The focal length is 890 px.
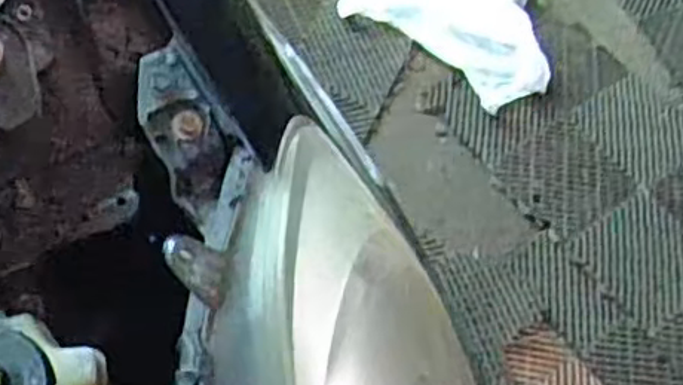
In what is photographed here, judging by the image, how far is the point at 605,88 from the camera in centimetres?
180.6

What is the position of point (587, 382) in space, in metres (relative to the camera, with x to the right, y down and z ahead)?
(0.413, 0.322, 1.538)

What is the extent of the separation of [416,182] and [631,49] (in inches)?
21.54

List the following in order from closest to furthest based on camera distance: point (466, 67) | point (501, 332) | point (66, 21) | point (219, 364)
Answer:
point (219, 364) → point (66, 21) → point (501, 332) → point (466, 67)

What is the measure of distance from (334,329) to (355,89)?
1296 millimetres

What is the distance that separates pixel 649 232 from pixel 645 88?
0.328m

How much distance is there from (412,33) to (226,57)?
1.308m

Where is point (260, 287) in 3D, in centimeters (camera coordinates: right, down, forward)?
(-4.5, 5.3, 49.1)

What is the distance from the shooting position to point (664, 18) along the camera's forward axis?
1924 millimetres

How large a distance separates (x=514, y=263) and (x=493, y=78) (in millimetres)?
373

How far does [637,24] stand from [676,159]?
330mm

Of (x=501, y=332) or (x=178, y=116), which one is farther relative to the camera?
(x=501, y=332)

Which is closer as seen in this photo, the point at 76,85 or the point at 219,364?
the point at 219,364

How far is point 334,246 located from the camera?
50.8 centimetres

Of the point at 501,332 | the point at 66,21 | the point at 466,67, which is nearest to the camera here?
the point at 66,21

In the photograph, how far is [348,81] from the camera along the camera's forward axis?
5.799 ft

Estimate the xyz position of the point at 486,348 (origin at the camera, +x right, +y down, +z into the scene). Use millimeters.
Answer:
(244, 265, 1531)

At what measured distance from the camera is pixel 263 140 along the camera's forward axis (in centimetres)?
51.7

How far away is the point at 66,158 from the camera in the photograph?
590 millimetres

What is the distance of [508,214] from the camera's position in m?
1.646

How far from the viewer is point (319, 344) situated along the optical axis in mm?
497

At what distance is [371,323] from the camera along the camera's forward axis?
51.1 cm

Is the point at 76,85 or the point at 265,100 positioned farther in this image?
the point at 76,85
